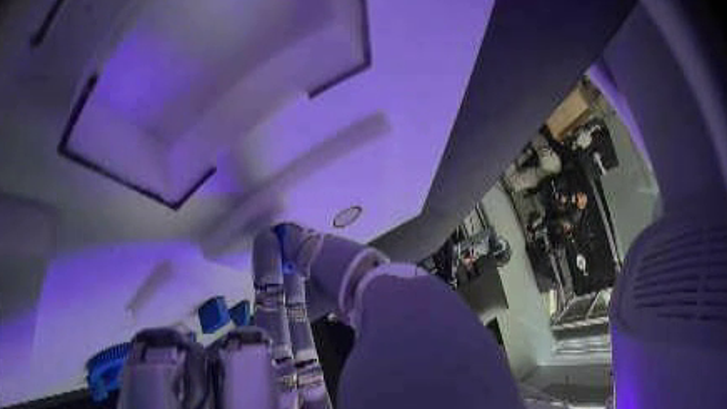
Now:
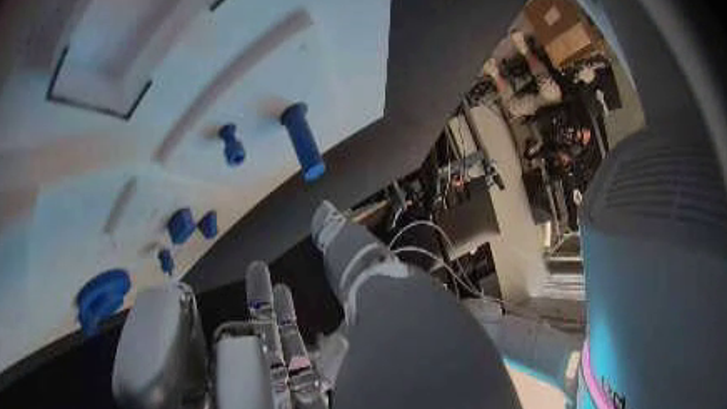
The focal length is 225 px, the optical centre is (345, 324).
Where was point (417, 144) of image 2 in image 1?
[439, 234]
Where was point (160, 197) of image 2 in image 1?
[195, 284]
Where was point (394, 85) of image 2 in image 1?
[435, 187]
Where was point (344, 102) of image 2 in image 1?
[390, 204]
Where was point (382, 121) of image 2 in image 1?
[417, 218]
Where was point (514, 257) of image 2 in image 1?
[521, 328]
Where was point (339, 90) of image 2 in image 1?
[389, 194]
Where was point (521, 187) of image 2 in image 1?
[525, 258]
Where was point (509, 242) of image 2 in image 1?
[516, 314]
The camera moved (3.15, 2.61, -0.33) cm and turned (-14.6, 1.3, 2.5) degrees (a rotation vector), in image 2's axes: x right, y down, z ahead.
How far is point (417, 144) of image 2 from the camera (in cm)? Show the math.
Match in image 1: (439, 234)
Lens distortion: too large to triangulate
Depth ≈ 37.1 cm
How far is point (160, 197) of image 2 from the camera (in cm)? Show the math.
Match in image 1: (195, 284)
Lens distortion: too large to triangulate
Depth ≈ 12.1 cm
